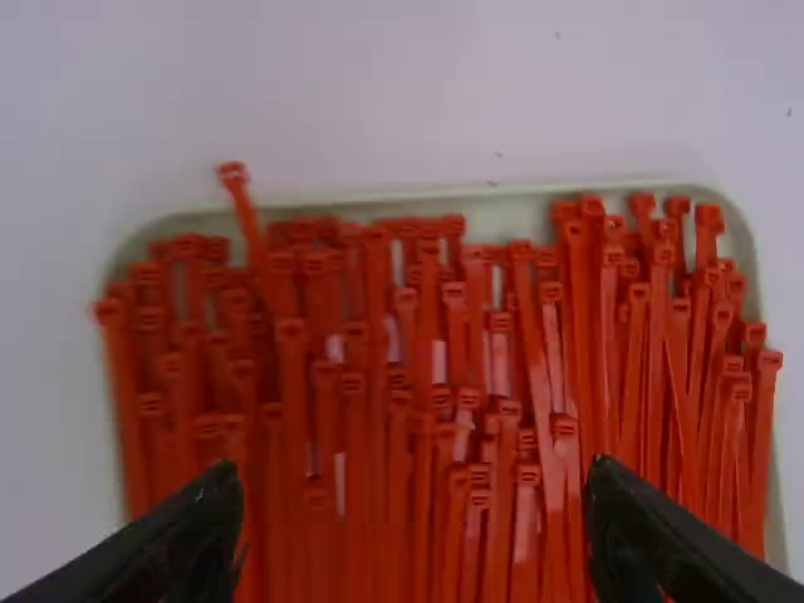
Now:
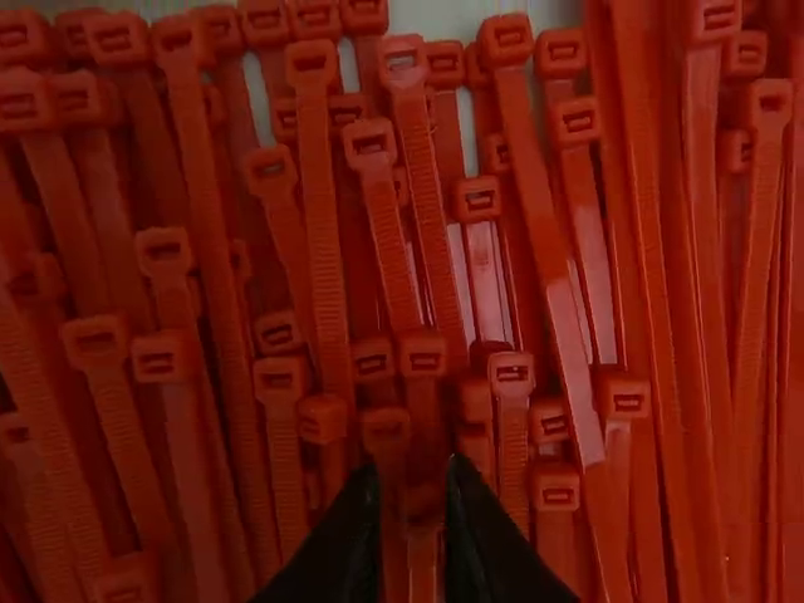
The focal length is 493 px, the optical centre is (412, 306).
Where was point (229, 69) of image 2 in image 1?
[390, 248]
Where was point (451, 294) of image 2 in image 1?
[484, 367]
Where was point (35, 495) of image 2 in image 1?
[275, 445]
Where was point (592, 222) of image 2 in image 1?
[554, 339]
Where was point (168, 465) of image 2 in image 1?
[339, 438]
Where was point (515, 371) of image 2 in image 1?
[511, 410]
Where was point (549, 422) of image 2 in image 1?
[526, 438]
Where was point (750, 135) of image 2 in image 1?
[629, 306]
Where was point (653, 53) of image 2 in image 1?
[587, 265]
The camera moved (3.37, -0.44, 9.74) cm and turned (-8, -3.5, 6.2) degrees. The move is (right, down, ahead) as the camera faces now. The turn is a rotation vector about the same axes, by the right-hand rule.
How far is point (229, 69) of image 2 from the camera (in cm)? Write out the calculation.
Match in image 1: (390, 248)
Lens distortion: small
Corrected for the turn = (390, 248) rotated by (8, 3.5, -6.2) degrees = (410, 178)
Parallax in x = 410 − 229 = 181 px
Pixels from centre = 410 − 412 = -2 px
Depth = (focal length × move right − pixels from centre × move ahead) ÷ parallax = (493 × 3.37 − (-2) × 9.74) ÷ 181 = (1661.41 − (-19.48)) ÷ 181 = 1680.89 ÷ 181 = 9.3 cm
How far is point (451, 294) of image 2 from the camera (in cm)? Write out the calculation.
Match in image 1: (484, 367)
Lens distortion: small
Corrected for the turn = (484, 367) rotated by (8, 3.5, -6.2) degrees = (517, 288)
Parallax in x = 517 − 451 = 66 px
Pixels from centre = 517 − 412 = 105 px
Depth = (focal length × move right − pixels from centre × move ahead) ÷ parallax = (493 × 3.37 − 105 × 9.74) ÷ 66 = (1661.41 − 1022.7) ÷ 66 = 638.71 ÷ 66 = 9.7 cm
